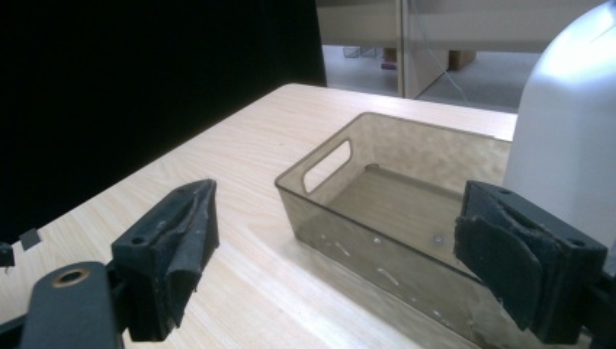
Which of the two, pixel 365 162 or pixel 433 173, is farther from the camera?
pixel 365 162

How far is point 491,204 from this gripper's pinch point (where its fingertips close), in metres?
0.050

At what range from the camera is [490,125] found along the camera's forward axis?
43.7cm

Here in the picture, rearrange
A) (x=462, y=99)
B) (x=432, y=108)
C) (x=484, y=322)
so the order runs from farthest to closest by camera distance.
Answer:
(x=462, y=99) > (x=432, y=108) > (x=484, y=322)

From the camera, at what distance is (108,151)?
47.06 inches

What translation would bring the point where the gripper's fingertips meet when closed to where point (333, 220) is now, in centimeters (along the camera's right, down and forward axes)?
(1.3, 2.8, 14.4)

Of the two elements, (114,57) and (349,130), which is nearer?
(349,130)

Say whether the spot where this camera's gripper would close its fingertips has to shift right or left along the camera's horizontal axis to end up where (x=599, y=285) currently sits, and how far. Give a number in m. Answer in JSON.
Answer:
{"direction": "right", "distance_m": 0.051}

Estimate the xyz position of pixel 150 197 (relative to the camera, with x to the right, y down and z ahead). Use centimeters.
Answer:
(-23.0, 3.1, 46.3)

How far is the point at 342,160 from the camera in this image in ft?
1.431

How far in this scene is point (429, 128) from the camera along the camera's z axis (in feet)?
1.081

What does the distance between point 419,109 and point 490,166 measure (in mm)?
225

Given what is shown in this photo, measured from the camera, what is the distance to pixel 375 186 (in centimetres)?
37.8

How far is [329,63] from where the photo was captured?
8.574 feet

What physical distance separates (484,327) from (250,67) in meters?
1.491

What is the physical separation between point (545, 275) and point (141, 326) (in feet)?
0.287

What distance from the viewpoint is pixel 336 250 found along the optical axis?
0.286m

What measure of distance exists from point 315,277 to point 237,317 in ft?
0.257

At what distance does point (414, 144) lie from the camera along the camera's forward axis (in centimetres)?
35.3

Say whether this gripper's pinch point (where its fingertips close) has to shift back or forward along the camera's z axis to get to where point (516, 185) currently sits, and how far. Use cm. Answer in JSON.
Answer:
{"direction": "forward", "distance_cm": 3.5}

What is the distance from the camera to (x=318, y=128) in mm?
525

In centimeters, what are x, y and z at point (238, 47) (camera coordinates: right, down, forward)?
(-30.8, -58.3, 142.8)

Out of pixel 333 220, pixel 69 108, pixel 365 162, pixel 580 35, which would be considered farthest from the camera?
pixel 69 108

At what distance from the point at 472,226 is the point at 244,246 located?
11.37 inches

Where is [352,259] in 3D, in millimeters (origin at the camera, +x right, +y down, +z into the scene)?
(39, 73, 273)

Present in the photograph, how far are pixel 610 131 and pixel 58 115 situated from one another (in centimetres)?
134.5
